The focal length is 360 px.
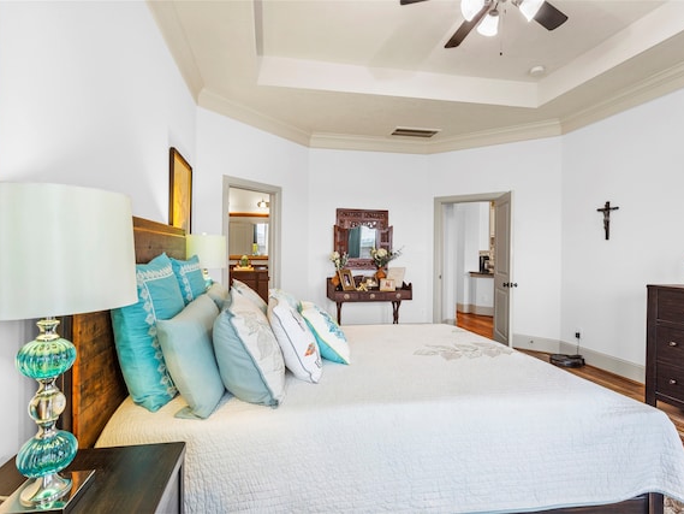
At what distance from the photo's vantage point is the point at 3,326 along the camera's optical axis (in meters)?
0.99

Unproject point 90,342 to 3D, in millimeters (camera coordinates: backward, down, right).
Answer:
(-1214, 289, -853)

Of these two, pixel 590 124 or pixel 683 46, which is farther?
pixel 590 124

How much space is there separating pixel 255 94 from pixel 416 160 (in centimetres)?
244

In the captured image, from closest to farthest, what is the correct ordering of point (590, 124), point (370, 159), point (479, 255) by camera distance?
point (590, 124), point (370, 159), point (479, 255)

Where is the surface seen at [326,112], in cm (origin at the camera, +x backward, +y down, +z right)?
(-405, -161, -18)

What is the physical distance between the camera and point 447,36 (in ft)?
10.2

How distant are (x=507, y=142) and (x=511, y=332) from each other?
2369 mm

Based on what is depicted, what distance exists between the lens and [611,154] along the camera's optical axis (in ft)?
12.4

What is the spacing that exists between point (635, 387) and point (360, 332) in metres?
2.74

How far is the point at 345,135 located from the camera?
4790 mm

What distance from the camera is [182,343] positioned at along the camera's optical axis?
1.28 metres

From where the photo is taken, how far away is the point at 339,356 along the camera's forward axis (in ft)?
6.32

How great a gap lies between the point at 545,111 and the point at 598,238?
151cm

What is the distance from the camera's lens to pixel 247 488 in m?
1.24

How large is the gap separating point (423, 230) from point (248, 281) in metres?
2.84

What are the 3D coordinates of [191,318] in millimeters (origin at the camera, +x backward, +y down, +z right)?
(-1416, 240, -592)

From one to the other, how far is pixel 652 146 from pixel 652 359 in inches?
76.3

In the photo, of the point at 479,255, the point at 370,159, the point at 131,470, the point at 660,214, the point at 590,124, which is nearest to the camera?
the point at 131,470

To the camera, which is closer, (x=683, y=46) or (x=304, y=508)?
(x=304, y=508)

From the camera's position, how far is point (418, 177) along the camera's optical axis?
5084mm

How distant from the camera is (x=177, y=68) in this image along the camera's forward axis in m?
2.77
